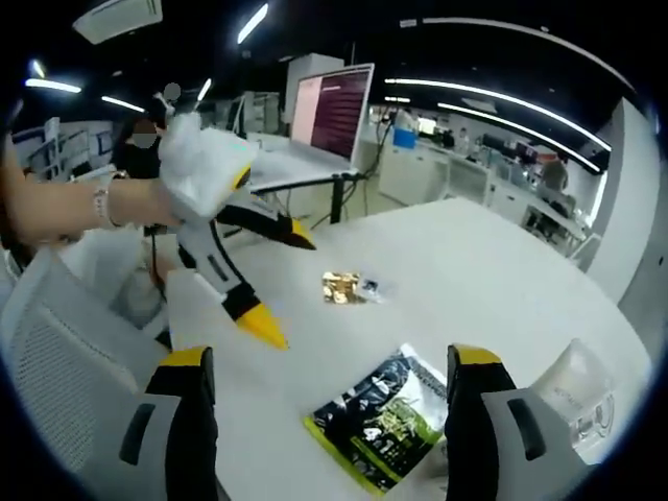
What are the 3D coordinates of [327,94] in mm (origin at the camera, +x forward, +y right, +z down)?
(454, -9, -395)

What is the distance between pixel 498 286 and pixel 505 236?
36.6 cm

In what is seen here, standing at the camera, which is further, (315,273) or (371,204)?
(371,204)

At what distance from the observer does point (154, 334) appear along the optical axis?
0.226 meters

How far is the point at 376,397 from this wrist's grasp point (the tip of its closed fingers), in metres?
0.128

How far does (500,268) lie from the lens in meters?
0.425

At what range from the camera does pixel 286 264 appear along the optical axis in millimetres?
382

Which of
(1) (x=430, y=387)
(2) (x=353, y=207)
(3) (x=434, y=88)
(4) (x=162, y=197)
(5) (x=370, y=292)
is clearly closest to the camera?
(4) (x=162, y=197)

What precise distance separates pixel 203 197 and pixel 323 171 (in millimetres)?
330

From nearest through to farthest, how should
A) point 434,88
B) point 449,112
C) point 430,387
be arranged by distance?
point 430,387 → point 434,88 → point 449,112

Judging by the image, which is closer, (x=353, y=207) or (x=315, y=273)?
(x=315, y=273)

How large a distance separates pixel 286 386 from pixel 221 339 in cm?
10.4

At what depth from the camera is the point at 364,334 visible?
27.2 centimetres

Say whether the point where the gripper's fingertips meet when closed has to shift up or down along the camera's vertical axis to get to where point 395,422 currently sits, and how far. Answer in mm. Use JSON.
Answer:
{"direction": "down", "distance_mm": 119}

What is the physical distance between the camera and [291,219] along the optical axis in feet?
0.858

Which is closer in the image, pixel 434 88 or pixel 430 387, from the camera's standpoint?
pixel 430 387

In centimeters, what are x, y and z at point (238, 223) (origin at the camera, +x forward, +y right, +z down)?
(21.4, -9.5, -2.9)

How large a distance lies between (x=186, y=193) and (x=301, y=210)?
2.129m

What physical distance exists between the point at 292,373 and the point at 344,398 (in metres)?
0.064

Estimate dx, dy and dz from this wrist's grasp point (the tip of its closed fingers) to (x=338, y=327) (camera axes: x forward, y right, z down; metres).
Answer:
(0.153, -0.001, 0.045)

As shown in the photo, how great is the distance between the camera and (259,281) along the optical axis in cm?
34.1

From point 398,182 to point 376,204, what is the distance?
0.408 meters

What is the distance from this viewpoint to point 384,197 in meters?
2.811

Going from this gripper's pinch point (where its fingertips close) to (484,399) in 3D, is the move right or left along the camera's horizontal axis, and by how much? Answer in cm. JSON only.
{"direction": "right", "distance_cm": 4.5}

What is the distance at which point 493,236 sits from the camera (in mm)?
582

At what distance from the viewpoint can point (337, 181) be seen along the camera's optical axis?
0.441 meters

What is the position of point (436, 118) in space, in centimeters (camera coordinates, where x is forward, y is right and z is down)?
(384.5, 235.2, -295.3)
